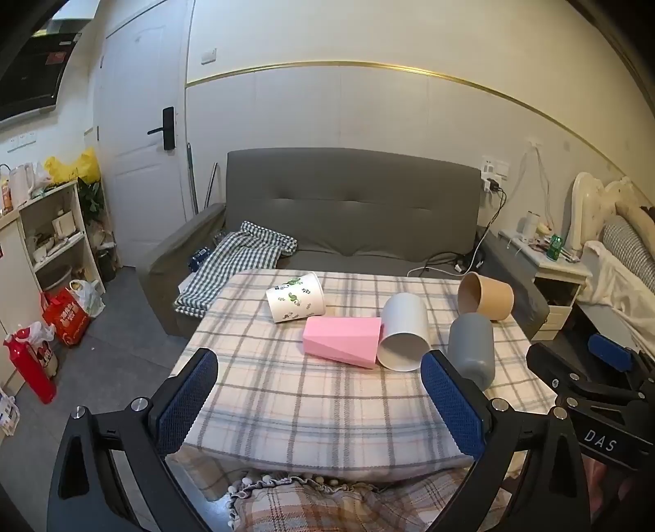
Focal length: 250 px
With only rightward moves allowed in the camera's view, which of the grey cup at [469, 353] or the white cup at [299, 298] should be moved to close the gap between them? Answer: the white cup
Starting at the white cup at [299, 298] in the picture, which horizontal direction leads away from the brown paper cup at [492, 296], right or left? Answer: left
